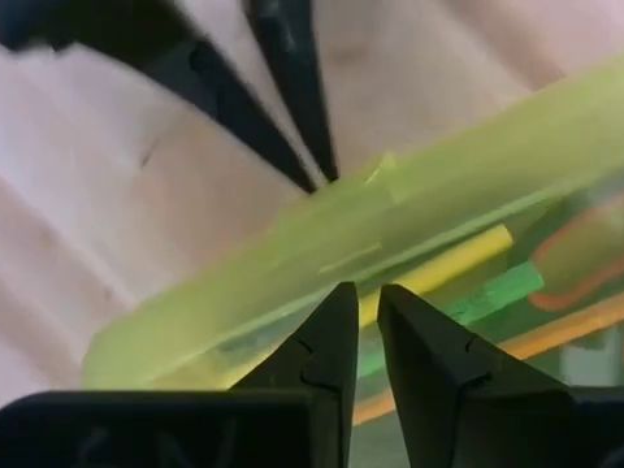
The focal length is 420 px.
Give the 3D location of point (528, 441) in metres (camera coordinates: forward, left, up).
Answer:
(0.043, -0.023, -0.022)

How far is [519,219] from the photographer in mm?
126

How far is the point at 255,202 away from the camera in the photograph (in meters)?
0.16

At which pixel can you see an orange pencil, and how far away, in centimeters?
(575, 319), 12.7 centimeters

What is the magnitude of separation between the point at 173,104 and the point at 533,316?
0.14 metres

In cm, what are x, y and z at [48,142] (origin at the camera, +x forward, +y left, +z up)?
(17.6, 10.6, 3.7)

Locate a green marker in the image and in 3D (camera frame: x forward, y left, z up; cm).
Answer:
(510, 289), at (13.0, -6.3, -1.7)

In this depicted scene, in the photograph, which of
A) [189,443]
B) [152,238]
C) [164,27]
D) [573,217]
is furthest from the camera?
[152,238]

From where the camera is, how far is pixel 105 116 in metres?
0.17

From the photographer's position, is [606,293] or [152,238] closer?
[606,293]

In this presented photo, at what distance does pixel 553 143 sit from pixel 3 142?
0.21 m

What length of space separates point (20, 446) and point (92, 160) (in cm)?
15.8

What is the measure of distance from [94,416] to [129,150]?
150 millimetres

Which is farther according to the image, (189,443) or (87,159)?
(87,159)

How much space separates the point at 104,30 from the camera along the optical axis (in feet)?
0.29

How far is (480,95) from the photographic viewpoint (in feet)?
0.43

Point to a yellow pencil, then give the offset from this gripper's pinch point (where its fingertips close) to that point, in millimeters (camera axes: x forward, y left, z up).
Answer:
[445,267], offset (24, -25, 8)

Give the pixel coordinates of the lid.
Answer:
(360, 260)

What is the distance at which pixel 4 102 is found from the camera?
0.18 metres

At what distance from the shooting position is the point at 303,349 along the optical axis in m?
0.07

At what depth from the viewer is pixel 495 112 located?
129 mm
